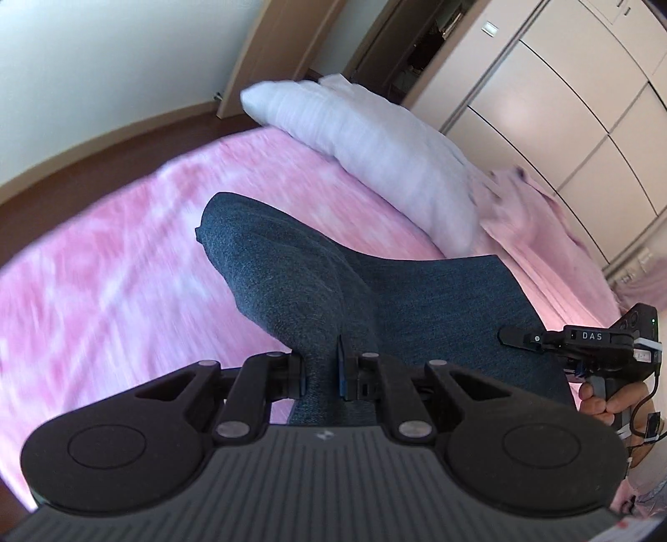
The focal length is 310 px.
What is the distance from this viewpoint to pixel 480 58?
144.4 centimetres

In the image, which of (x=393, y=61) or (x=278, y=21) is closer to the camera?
(x=278, y=21)

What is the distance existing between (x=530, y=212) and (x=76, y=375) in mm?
857

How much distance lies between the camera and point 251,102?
0.649 metres

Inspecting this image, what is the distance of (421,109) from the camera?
185.7cm

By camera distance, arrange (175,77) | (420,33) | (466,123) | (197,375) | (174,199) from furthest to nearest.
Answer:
(420,33) → (466,123) → (175,77) → (174,199) → (197,375)

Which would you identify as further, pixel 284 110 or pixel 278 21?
pixel 278 21

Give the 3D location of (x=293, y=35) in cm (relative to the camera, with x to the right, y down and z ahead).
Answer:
(-21.1, -154.0, 164.4)

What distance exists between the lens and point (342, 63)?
9.563ft

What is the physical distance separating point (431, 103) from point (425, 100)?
43 millimetres

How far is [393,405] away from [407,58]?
464.9 cm

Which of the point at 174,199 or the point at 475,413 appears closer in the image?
the point at 475,413

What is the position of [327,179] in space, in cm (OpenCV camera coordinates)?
(0.5, -18.5, 64.7)

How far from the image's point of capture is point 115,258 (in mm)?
300

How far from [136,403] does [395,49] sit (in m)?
4.228

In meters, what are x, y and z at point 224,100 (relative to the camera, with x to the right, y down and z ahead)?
(-0.611, -1.004, 1.625)

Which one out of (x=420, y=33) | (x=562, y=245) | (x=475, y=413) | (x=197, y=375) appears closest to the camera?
(x=475, y=413)

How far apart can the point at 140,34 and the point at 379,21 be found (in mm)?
2615

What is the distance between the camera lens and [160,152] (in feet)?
4.298

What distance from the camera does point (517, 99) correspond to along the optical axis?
4.805ft

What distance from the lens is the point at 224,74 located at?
61.18 inches

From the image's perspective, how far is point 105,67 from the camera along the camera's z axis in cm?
82.9

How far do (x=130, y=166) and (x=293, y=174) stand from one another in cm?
105.9
